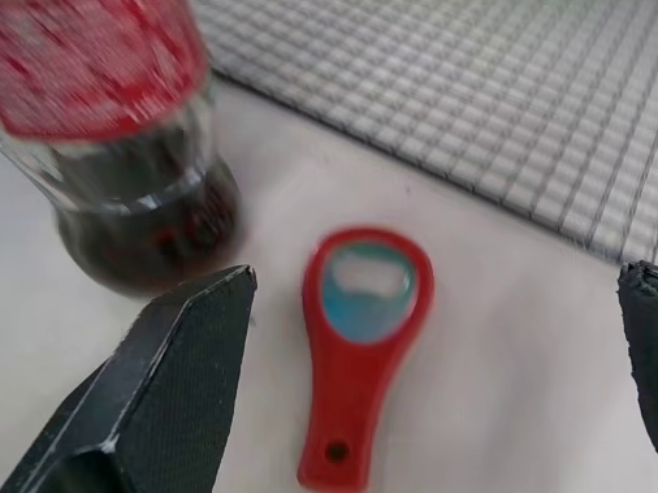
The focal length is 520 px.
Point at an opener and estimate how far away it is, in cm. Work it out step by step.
Pixel: (354, 353)
Opposite edges: (363, 490), (369, 226)
Size in the image = √((369 − 363)² + (490 − 226)²) = 264 px
Physical size ≈ 8.8 cm
Depth = focal length × physical size ÷ size in the image = 520 × 8.8 ÷ 264 = 17.3 cm
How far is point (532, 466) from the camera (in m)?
0.15
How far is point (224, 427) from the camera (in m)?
0.08
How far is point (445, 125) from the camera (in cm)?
23.6
